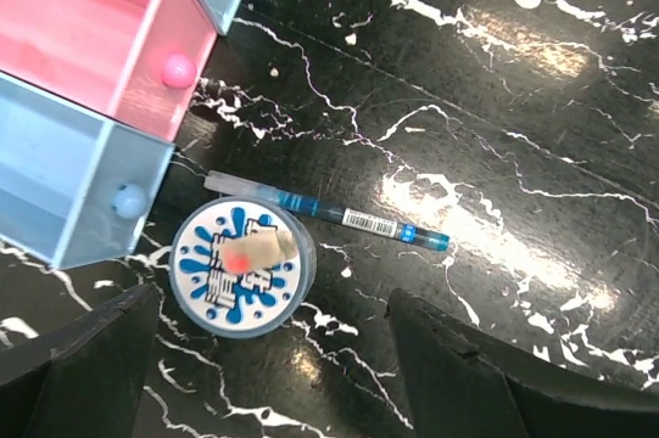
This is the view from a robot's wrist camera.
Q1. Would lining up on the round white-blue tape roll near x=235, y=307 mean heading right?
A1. No

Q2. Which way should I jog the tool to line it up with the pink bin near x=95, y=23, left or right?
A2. Left

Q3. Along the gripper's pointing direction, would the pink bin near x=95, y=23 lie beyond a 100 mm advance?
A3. Yes

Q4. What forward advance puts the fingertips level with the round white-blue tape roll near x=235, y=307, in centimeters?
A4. About 3 cm

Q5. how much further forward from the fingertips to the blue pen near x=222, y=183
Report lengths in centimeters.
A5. About 12 cm

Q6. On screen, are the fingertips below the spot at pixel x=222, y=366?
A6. No

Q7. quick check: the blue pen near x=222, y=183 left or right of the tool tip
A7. Left

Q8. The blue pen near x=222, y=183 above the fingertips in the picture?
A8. Yes

